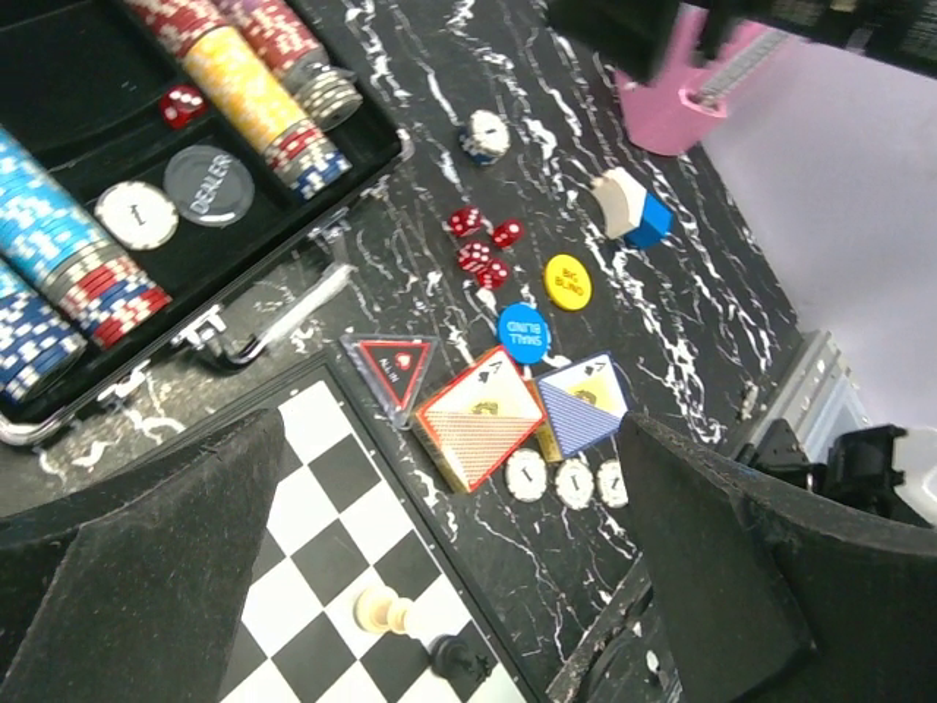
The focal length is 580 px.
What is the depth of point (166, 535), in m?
0.091
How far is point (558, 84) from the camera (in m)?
0.570
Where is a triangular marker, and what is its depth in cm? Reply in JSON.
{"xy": [391, 362], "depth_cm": 38.6}
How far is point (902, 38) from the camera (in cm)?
24.7
